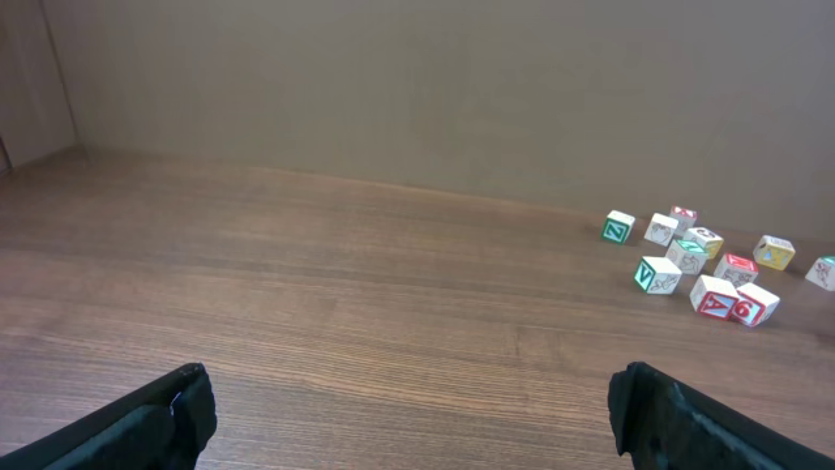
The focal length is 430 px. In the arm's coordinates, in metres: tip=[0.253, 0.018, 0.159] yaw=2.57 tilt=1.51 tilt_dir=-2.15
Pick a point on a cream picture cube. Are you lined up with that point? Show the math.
Cream picture cube: pixel (659, 273)
Going straight down, the gripper lands: below the picture
Offset right in the picture ≈ 0.268 m
Offset up in the picture ≈ 0.297 m
Picture right, in the arm's axes = (cos(yaw), sin(yaw)) = (cos(2.57), sin(2.57)) = (-0.841, 0.541)
Picture up, in the arm's axes = (-sin(yaw), cos(yaw)) = (-0.541, -0.841)
Move = offset right × picture right + offset up × picture up = 0.268 × (-0.841, 0.541) + 0.297 × (-0.541, -0.841) = (-0.386, -0.105) m
New position = tip + move = (0.253, 0.018) + (-0.386, -0.105) = (-0.133, -0.087) m
Length of the move = √((-0.386)² + (-0.105)²) = 0.400 m
Lined up (within 0.02 m)? 0.400 ≥ 0.02, so no
